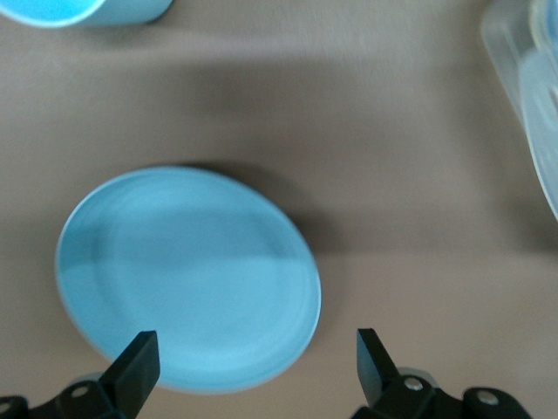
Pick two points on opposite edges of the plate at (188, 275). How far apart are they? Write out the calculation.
Actual size ≈ 20.8 cm
Opposite edges: (69, 218), (310, 339)
Size in pixels = √((310 − 69)² + (339 − 218)²) = 270 px
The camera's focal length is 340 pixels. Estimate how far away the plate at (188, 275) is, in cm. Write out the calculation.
Depth = focal length × actual size ÷ size in pixels = 340 × 20.8 ÷ 270 = 26.2 cm
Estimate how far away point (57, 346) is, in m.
0.33
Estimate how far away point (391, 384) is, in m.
0.10
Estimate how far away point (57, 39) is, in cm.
21.7
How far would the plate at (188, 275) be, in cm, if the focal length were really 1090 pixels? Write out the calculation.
Depth = focal length × actual size ÷ size in pixels = 1090 × 20.8 ÷ 270 = 84.0 cm
